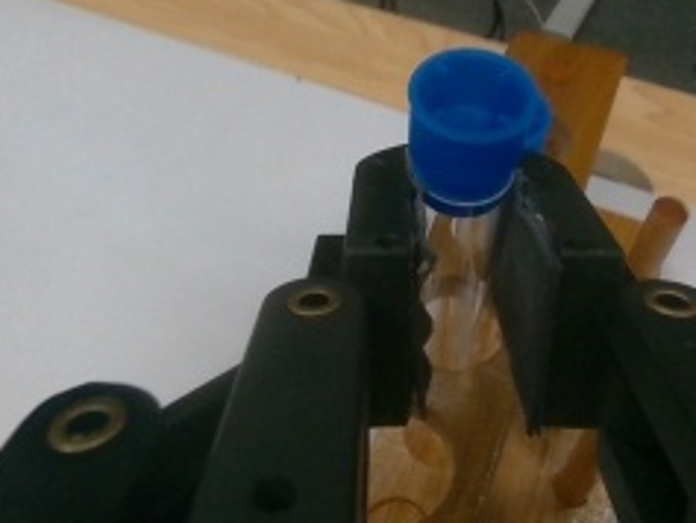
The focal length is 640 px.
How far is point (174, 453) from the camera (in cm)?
6.0
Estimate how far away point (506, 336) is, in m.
0.092
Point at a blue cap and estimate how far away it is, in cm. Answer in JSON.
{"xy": [483, 116], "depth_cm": 8.2}
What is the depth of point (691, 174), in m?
0.301
